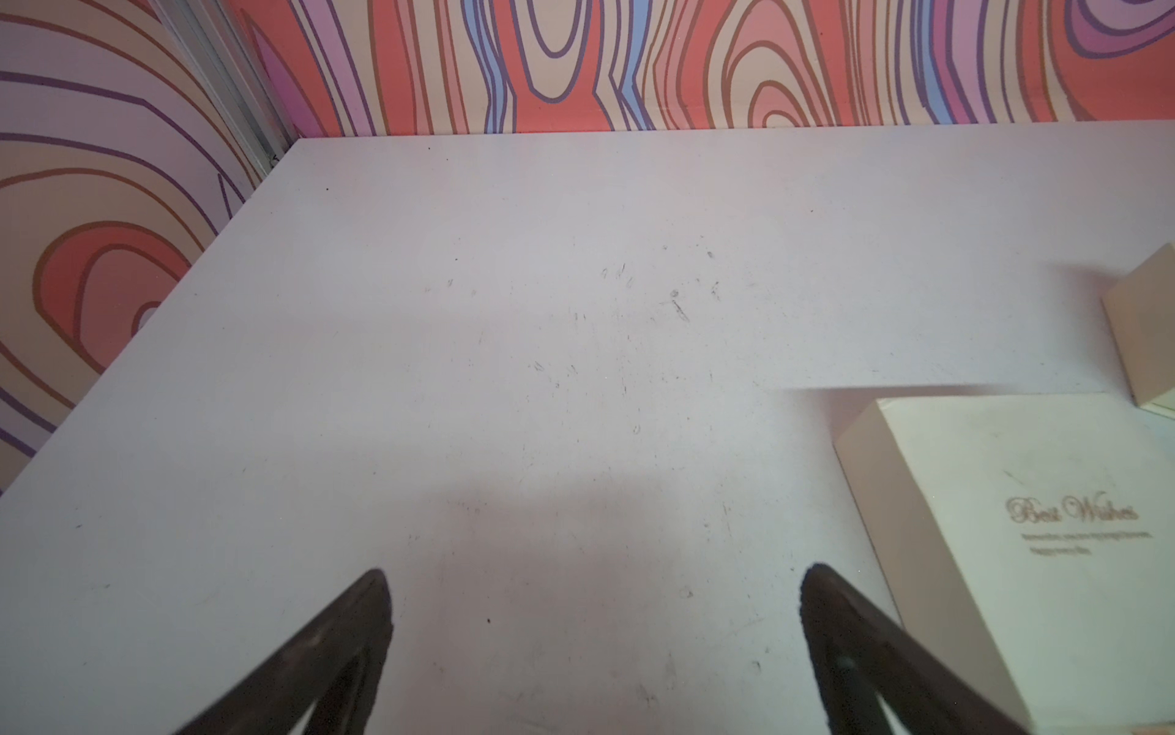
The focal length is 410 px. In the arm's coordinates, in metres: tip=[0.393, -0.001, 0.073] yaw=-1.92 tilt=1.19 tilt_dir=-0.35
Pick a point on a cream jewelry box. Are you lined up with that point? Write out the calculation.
Cream jewelry box: pixel (1013, 496)
Spot straight below the gripper: (589, 643)
Error right in the image ≈ 0.140 m
Error up in the image ≈ 0.033 m
Image right, in the arm's axes = (cos(yaw), sin(yaw)) = (cos(-1.92), sin(-1.92)) = (-0.342, -0.940)
Image up, in the arm's axes = (-sin(yaw), cos(yaw)) = (0.940, -0.342)
Move = error right × image right + error up × image up = 0.140 × (-0.342, -0.940) + 0.033 × (0.940, -0.342) = (-0.017, -0.143) m
Goal = tip + move = (0.393, -0.001) + (-0.017, -0.143) = (0.376, -0.144) m
Length of the move = √((-0.017)² + (-0.143)²) = 0.144 m
Lined up (within 0.02 m)? 0.144 ≥ 0.02, so no
